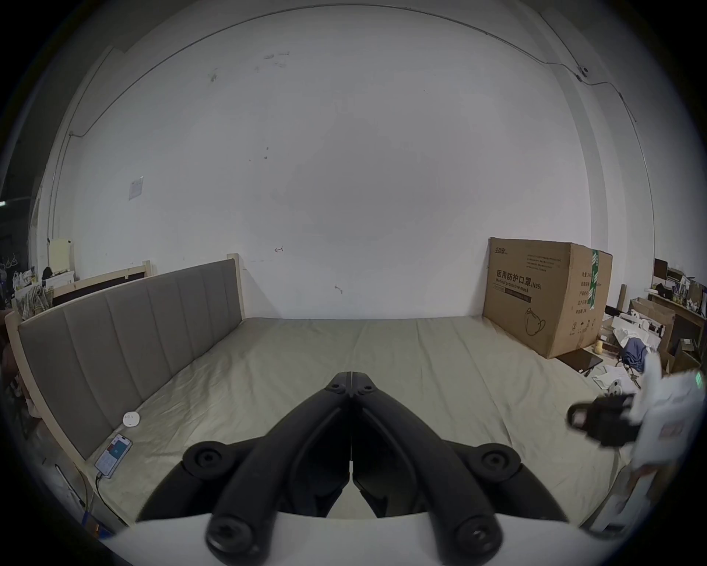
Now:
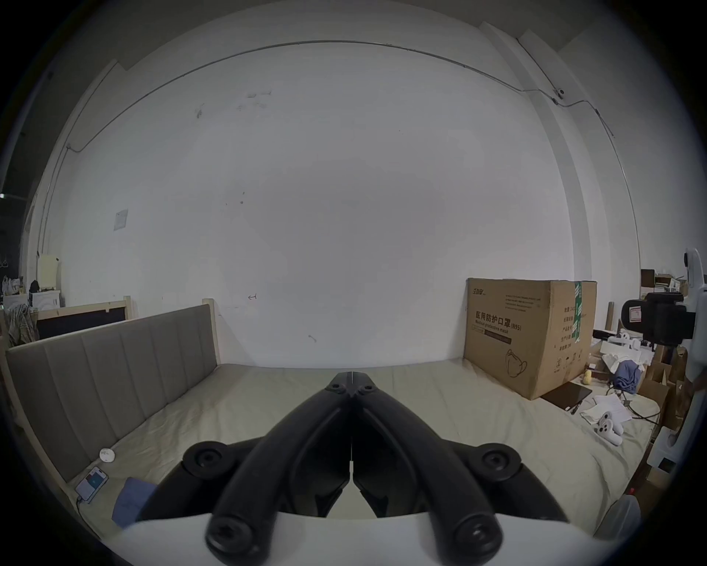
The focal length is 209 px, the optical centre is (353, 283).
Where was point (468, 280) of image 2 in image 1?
[491, 239]
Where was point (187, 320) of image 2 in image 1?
[214, 274]
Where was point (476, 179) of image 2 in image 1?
[500, 142]
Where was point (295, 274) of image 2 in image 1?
[322, 226]
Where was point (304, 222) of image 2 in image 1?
[331, 174]
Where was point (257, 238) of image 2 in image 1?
[283, 192]
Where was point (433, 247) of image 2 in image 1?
[458, 204]
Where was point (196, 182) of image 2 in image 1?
[216, 141]
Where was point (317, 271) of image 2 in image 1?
[344, 222]
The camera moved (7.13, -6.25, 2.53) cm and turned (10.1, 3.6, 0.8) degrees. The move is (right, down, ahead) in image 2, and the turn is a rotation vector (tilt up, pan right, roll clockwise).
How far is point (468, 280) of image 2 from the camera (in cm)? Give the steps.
Same point in image 1: (491, 239)
Lens distortion: too large to triangulate
Estimated depth ≈ 116.8 cm
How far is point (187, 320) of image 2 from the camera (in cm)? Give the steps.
Same point in image 1: (214, 274)
Lens distortion: too large to triangulate
Estimated depth ≈ 77.6 cm
